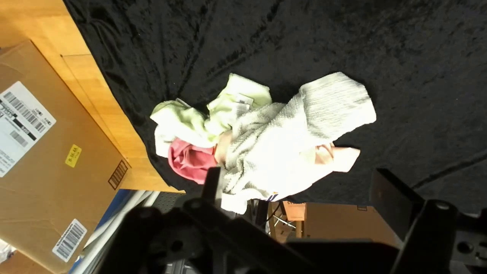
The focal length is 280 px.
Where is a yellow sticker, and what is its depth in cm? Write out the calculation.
Location: (74, 156)
Endpoints: (68, 165), (77, 146)
Apparent span = √((77 - 68)² + (165 - 146)²) = 21 px
True span ≈ 4.6 cm
Distance from the camera = focal length · true span / apparent span = 280 · 4.6 / 21 = 61.3 cm
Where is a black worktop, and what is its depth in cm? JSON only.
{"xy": [418, 94], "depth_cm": 49.7}
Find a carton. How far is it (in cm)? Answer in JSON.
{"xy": [57, 152], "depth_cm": 57.8}
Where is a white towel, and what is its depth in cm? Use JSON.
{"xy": [274, 137], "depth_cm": 46.0}
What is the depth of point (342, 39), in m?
0.454
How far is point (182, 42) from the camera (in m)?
0.504
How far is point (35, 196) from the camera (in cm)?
52.7
